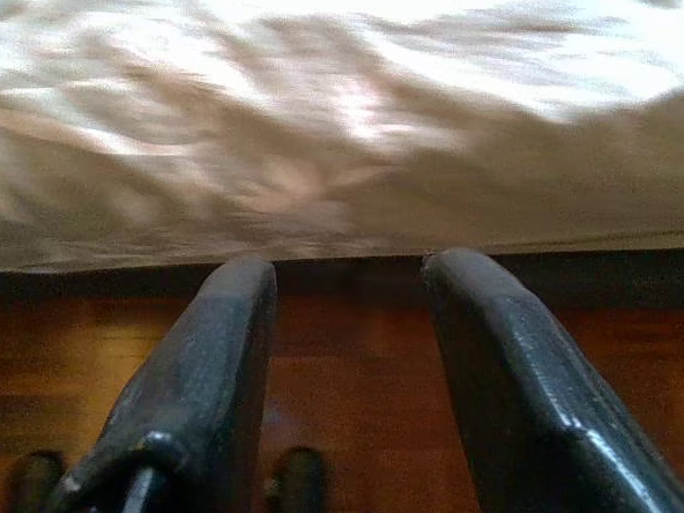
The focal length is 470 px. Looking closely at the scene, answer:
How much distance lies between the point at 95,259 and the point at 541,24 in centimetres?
38.0

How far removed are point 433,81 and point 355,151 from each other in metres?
0.066

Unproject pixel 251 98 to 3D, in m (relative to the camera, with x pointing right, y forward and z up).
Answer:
(-0.058, 0.288, 0.100)

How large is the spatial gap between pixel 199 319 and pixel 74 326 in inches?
37.49

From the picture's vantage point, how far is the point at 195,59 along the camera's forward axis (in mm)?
284

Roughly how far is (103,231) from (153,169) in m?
0.084

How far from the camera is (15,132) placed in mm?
287

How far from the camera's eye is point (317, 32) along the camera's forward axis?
0.940 feet

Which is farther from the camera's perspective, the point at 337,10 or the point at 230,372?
the point at 337,10

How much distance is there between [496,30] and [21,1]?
0.300 metres

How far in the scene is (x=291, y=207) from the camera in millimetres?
339

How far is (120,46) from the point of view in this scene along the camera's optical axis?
0.282m

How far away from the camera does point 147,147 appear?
297 millimetres

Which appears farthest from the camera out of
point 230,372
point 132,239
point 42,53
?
point 132,239

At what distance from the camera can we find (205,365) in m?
0.060

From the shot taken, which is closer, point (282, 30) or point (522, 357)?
point (522, 357)

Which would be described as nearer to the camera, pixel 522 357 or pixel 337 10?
pixel 522 357

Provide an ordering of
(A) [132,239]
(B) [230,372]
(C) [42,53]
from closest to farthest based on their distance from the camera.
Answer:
(B) [230,372] < (C) [42,53] < (A) [132,239]

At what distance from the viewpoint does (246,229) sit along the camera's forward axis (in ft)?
1.176

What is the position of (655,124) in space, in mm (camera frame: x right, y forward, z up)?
(213, 313, 90)

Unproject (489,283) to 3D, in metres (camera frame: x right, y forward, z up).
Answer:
(0.025, 0.078, -0.005)

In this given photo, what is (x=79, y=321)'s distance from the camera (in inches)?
34.47

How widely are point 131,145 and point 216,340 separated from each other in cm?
27.3
